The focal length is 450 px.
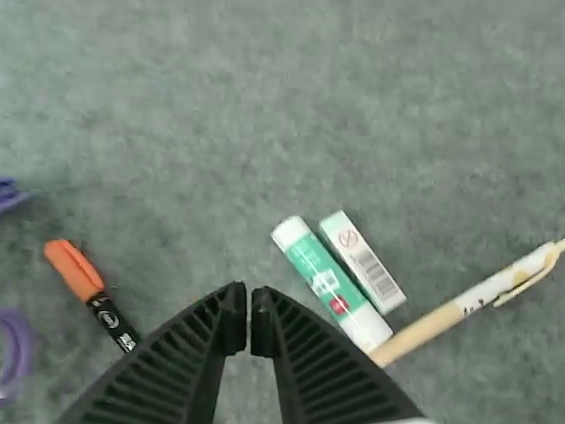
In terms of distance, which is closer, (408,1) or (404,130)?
(404,130)

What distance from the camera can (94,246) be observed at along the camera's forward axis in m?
0.26

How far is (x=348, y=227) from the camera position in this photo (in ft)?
0.80

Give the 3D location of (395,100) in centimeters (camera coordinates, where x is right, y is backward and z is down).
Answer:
(7.2, -28.9, -7.1)

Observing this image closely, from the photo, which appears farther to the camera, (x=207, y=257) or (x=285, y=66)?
(x=285, y=66)

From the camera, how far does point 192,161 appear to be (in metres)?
0.27

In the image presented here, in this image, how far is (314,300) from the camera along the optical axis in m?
0.25

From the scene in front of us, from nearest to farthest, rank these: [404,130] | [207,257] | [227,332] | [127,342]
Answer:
[227,332] < [127,342] < [207,257] < [404,130]

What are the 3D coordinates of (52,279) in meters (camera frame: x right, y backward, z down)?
(-0.127, -0.250, 0.037)

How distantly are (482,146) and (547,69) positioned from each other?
75 millimetres

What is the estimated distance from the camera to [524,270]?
9.63 inches

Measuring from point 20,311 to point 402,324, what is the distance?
0.678 feet

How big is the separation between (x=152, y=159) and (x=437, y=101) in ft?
0.60

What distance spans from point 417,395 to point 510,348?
2.23 inches

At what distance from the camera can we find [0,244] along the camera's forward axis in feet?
0.84

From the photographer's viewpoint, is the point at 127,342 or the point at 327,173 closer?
the point at 127,342

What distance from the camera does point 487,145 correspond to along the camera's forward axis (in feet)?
0.92

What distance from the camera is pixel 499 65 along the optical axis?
0.977ft

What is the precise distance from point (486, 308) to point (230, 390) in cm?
14.5

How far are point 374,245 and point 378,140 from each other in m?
0.07

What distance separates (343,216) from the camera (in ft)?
0.81

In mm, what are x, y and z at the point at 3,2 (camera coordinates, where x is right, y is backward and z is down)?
(-193, -312, -145)

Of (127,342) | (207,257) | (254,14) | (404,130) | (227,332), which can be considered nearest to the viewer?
(227,332)
